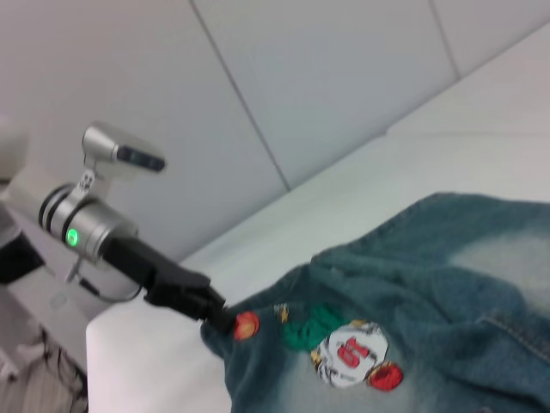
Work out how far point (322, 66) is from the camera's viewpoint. About 88.8 cm.
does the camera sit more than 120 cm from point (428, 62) Nope.
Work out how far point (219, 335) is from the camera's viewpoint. About 49.7 cm.
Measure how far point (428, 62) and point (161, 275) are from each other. About 69.7 cm.
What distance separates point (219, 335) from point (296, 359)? About 8.8 cm.
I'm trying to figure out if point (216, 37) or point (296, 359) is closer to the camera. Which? Point (296, 359).
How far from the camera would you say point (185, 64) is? About 80.3 cm.
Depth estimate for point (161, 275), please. About 47.9 cm.
